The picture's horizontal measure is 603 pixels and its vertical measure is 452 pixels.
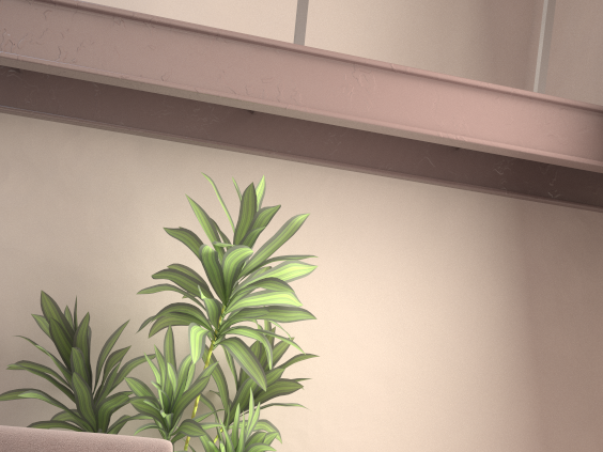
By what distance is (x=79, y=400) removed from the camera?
3.24 metres

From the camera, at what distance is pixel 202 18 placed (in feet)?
13.5

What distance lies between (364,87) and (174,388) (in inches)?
46.3

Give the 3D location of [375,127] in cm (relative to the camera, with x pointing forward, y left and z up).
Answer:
(338, -25, 31)

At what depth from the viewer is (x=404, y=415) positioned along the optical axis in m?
4.04

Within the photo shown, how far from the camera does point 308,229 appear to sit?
4023 mm

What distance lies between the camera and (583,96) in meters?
3.92

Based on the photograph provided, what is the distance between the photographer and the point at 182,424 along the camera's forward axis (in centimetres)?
312

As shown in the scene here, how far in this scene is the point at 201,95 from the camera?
3.24 m

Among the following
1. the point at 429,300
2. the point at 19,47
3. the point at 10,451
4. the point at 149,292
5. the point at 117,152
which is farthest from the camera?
the point at 429,300

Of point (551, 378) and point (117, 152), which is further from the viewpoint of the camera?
point (551, 378)

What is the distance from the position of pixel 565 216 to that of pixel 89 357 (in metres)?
2.16

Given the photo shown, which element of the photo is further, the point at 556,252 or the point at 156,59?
the point at 556,252

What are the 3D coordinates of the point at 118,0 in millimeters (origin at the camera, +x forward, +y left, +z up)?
(4035, 702, 836)

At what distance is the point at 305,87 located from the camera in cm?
333

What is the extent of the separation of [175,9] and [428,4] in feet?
3.48

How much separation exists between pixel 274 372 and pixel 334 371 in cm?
57

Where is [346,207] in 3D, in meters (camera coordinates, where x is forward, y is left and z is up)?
(4.07, -0.19, 0.07)

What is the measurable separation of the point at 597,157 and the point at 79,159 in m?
1.90

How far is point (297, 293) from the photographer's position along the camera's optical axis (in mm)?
3979

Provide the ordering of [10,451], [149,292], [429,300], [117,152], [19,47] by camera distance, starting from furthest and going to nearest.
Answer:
[429,300] > [117,152] > [149,292] > [19,47] > [10,451]

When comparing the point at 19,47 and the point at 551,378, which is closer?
the point at 19,47

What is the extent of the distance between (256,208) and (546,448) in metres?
1.86
